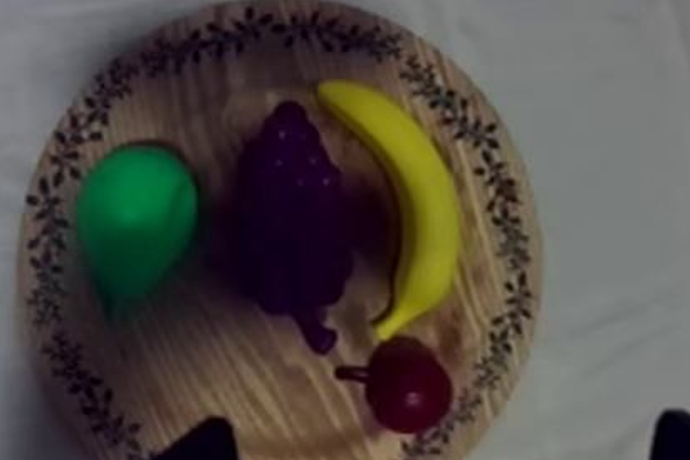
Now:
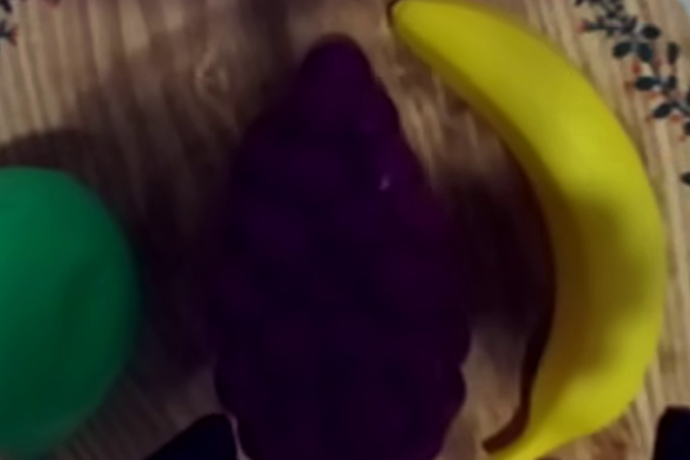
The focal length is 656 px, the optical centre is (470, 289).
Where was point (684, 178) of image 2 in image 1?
[475, 171]
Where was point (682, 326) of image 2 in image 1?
[484, 255]
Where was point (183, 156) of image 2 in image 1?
[216, 157]
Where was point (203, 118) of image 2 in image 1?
[226, 138]
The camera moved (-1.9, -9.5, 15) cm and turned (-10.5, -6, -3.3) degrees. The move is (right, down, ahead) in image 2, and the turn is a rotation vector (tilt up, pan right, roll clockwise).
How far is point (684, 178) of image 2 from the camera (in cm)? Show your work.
Same point in image 1: (475, 171)
Lens distortion: too large to triangulate
Estimated depth ≈ 18.6 cm
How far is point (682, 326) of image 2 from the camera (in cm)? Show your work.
Same point in image 1: (484, 255)
Lens distortion: too large to triangulate
Estimated depth ≈ 20.1 cm
